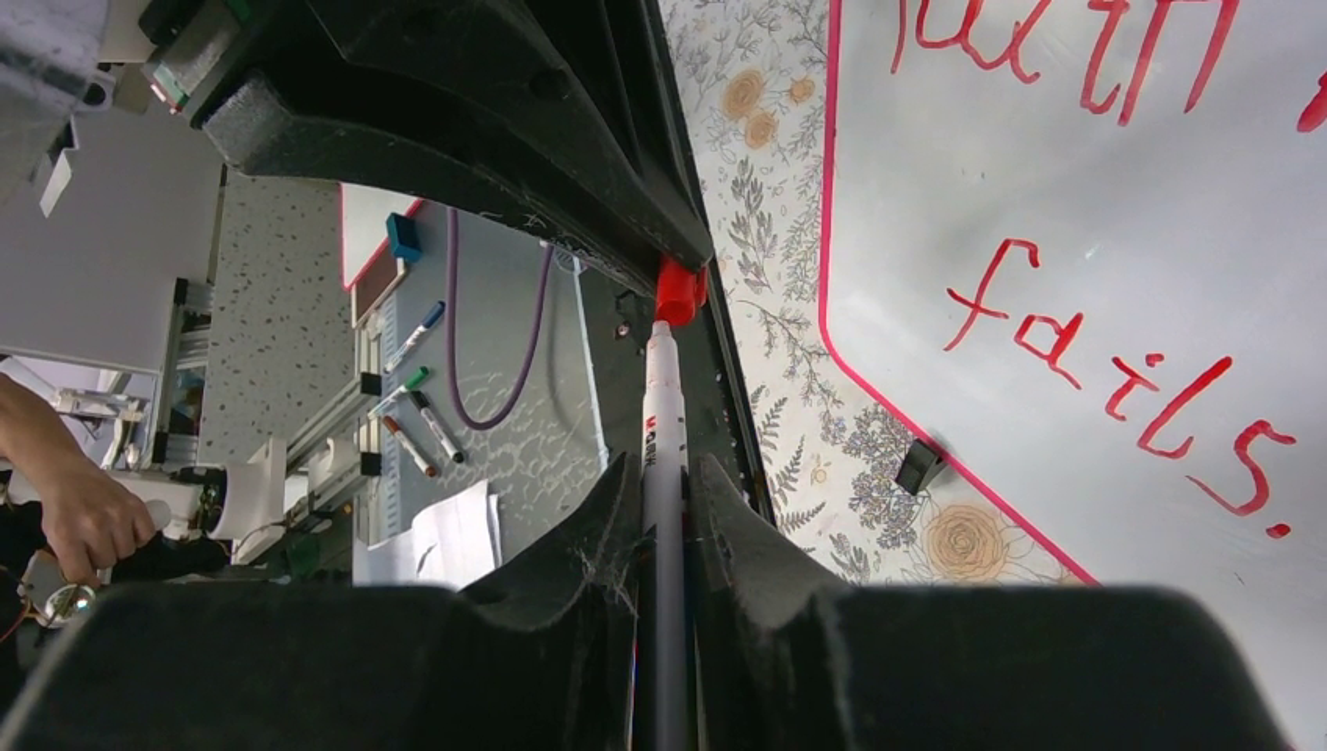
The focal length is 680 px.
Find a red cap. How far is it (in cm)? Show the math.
Pixel: (679, 298)
Edges: (676, 326), (685, 269)
Size in the image = √((685 − 676)² + (326 − 269)²) = 58 px
Physical size ≈ 1.7 cm
Distance = focal length × physical size ÷ size in the image = 680 × 1.7 ÷ 58 = 19.9 cm
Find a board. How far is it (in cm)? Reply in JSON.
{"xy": [1075, 246], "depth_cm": 21.9}
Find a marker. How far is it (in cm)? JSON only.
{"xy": [402, 351], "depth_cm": 81.3}
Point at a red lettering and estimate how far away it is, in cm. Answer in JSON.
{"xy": [974, 305], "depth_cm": 27.1}
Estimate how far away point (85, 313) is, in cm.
194.5
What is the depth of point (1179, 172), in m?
0.181
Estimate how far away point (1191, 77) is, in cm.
16.9
